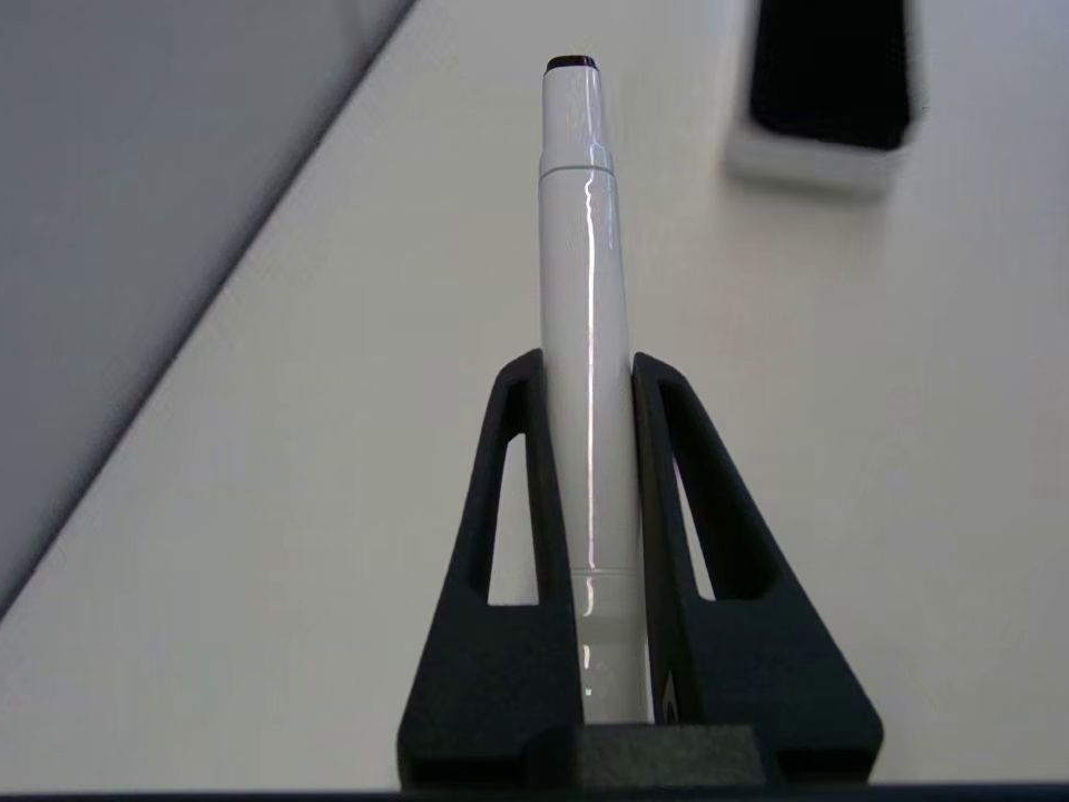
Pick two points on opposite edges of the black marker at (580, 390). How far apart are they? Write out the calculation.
Actual size ≈ 1.4 cm
Opposite edges: (548, 393), (629, 387)
Size in the image = √((629 − 548)² + (393 − 387)²) = 81 px
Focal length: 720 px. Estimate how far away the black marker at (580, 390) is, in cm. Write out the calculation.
Distance from the camera = focal length × actual size / size in the image = 720 × 1.4 / 81 = 12.4 cm
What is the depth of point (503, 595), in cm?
18.9
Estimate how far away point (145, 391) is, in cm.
23.0
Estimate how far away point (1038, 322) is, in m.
0.221
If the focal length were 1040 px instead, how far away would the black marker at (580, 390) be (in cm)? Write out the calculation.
Distance from the camera = focal length × actual size / size in the image = 1040 × 1.4 / 81 = 18.0 cm
